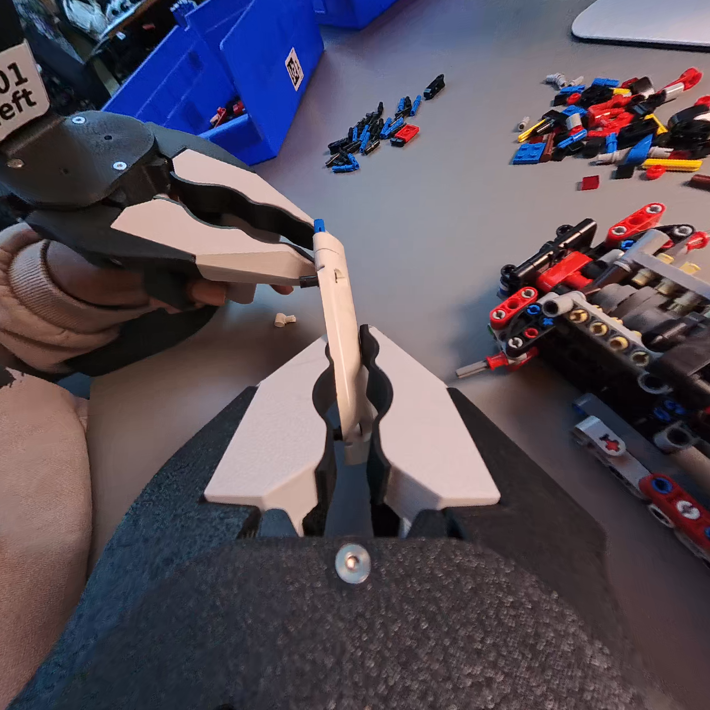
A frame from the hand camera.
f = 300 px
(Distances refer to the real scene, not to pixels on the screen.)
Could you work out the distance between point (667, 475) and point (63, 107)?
575.2 cm
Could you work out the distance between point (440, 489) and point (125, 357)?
31.2 cm
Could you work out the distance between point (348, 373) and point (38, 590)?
21.5 cm
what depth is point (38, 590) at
16.3 cm
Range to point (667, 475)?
10.5 cm
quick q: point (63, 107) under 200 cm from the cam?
No
